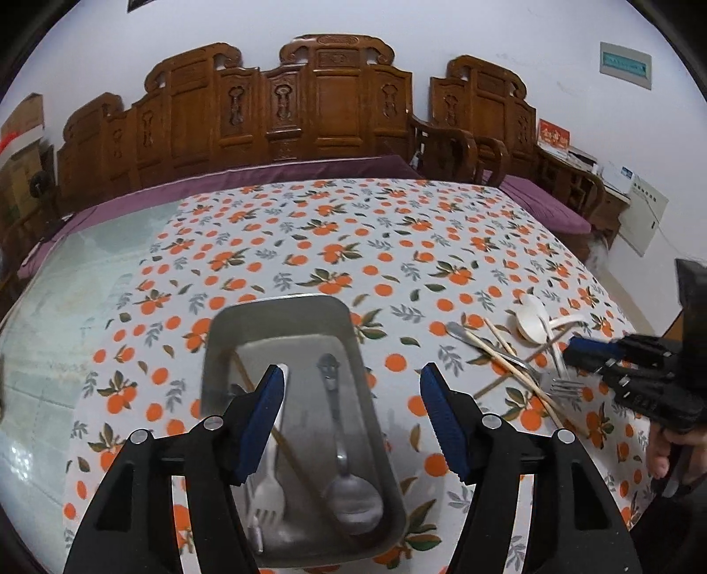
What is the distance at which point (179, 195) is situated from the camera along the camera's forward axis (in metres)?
0.843

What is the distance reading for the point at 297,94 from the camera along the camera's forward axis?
93.7 centimetres

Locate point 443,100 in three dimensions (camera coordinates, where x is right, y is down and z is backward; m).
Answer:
(0.450, -0.994, -1.021)

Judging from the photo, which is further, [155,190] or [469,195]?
[155,190]

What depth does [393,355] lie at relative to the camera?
0.857ft

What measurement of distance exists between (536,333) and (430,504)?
22.0 centimetres

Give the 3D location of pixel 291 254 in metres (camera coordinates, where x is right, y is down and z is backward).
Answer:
(-0.087, -0.065, -0.373)

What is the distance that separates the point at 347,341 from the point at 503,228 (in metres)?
0.427

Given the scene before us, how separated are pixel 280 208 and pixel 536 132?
5.295 ft

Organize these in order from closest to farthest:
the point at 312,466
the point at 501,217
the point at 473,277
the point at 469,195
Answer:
the point at 312,466, the point at 473,277, the point at 501,217, the point at 469,195

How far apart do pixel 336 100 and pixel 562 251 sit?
3.574 feet

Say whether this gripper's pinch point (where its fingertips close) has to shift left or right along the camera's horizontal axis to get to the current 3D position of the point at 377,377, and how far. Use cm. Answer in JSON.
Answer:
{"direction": "right", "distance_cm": 2.3}

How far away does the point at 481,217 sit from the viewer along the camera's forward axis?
503mm

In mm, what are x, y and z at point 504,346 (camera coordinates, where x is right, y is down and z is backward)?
(171, 52, -270)

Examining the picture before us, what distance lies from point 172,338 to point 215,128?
45.51 inches

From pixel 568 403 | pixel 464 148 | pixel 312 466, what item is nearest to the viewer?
pixel 312 466

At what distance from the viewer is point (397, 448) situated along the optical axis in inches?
7.67

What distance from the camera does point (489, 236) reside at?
1.471 ft

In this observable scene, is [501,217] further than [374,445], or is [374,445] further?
[501,217]

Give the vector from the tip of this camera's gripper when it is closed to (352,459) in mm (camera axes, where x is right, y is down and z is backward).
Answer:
(0, 89, -55)

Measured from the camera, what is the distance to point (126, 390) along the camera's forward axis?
20.3 cm

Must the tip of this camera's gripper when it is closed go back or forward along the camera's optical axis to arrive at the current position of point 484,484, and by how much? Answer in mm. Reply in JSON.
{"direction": "back", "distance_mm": 81}

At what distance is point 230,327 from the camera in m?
0.234

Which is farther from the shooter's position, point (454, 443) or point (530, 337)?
point (530, 337)

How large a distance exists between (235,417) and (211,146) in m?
1.320

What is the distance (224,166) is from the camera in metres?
1.038

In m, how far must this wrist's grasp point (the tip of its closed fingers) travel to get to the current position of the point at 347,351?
0.125
